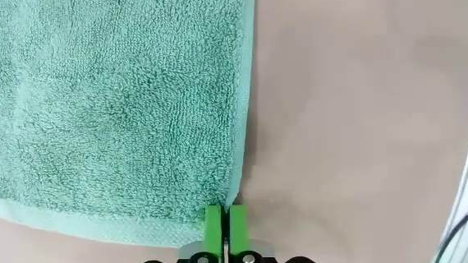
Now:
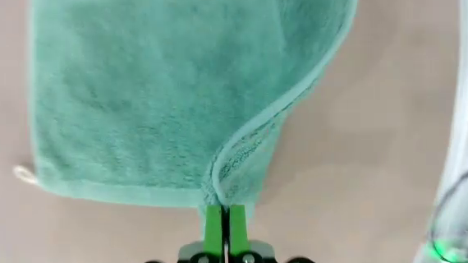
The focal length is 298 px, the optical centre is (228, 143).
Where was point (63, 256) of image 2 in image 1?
out of view
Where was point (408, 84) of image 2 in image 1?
[390, 51]
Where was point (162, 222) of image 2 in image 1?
[19, 242]
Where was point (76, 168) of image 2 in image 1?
out of view
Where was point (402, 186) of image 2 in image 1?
[376, 237]
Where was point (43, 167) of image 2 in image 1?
out of view
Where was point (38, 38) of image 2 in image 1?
out of view
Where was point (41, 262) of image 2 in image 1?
out of view
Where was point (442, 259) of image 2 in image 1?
out of view
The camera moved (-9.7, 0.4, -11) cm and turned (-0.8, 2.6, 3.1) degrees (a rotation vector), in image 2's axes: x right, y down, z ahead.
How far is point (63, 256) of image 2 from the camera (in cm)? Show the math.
In image 1: out of view, so can't triangulate
Depth by eye: about 29.9 cm
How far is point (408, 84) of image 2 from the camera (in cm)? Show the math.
In image 1: (390, 51)
Lens distortion: too large to triangulate
Depth by eye: about 24.2 cm
